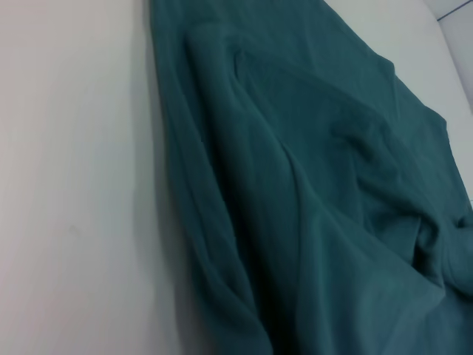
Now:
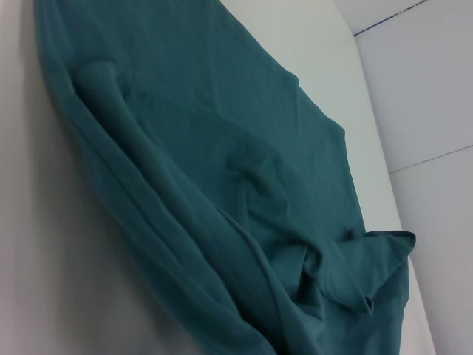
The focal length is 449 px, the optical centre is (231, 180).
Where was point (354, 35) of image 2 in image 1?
[438, 20]
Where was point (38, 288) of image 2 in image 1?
[163, 258]
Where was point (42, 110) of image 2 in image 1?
[152, 90]
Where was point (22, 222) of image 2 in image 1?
[144, 194]
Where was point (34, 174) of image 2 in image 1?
[150, 149]
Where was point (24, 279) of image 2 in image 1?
[150, 248]
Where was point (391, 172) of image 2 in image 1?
out of view
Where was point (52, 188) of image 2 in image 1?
[167, 164]
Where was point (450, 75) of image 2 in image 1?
out of view
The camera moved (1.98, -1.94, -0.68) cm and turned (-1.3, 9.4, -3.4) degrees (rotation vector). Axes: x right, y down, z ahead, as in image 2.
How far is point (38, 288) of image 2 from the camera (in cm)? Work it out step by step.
Same point in image 1: (163, 258)
Lens distortion: small
Corrected for the turn = (163, 258) rotated by (1.3, -9.4, 3.4) degrees = (81, 244)
Disparity in y = 244 - 288 = -44 px
Pixels from centre = 244 - 180 = 64 px
Depth = (focal length * move down - pixels from centre * move ahead) / disparity = (449 * (-1.94) - 64 * (-0.68)) / (-44) = (-871.06 - (-43.52)) / (-44) = -827.54 / (-44) = 18.8 cm
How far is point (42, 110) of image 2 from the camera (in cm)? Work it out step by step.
Same point in image 1: (152, 90)
Lens distortion: small
Corrected for the turn = (152, 90) rotated by (1.3, -9.4, 3.4) degrees = (79, 68)
Disparity in y = 68 - 110 = -42 px
Pixels from centre = 68 - 180 = -112 px
Depth = (focal length * move down - pixels from centre * move ahead) / disparity = (449 * (-1.94) - (-112) * (-0.68)) / (-42) = (-871.06 - 76.16) / (-42) = -947.22 / (-42) = 22.6 cm
